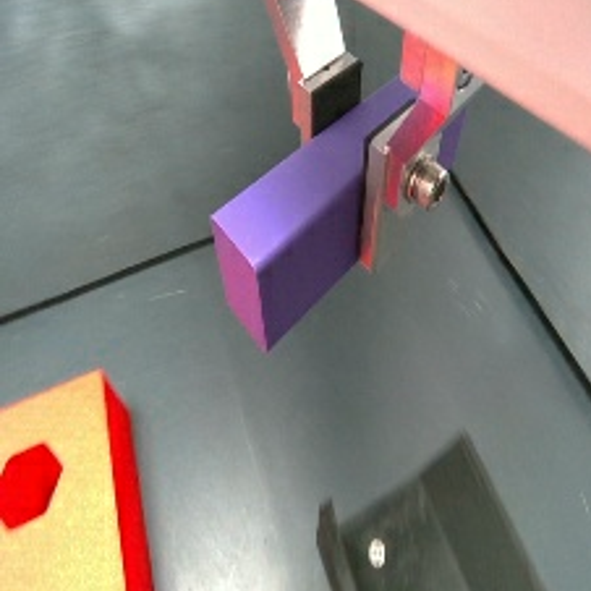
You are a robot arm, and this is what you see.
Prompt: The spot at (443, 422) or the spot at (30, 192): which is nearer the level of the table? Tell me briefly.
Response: It's the spot at (443, 422).

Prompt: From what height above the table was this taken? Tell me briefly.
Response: It's 0.286 meters up.

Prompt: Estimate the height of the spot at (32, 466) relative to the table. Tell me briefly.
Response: It's 0.039 meters up.

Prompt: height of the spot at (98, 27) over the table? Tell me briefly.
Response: Its height is 0.111 meters.

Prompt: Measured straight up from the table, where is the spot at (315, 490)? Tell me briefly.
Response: Its height is 0.000 meters.

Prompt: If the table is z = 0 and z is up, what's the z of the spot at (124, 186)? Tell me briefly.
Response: Its height is 0.044 meters.

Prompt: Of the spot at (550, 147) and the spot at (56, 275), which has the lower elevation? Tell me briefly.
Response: The spot at (56, 275) is lower.

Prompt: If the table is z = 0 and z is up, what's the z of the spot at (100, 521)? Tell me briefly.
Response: Its height is 0.050 meters.

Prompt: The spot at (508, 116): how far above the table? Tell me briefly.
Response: Its height is 0.053 meters.

